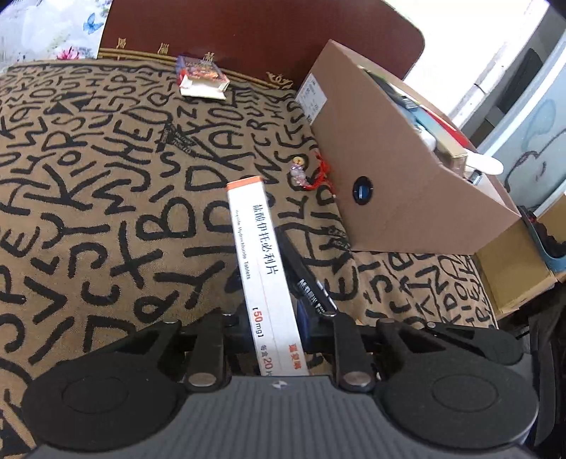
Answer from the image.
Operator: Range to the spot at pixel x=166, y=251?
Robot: approx. 0.163 meters
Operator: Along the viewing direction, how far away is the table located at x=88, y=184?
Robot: approx. 0.162 meters
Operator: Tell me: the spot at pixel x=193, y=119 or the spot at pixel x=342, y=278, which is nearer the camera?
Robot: the spot at pixel x=342, y=278
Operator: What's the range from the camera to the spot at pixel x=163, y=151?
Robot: approx. 0.212 meters
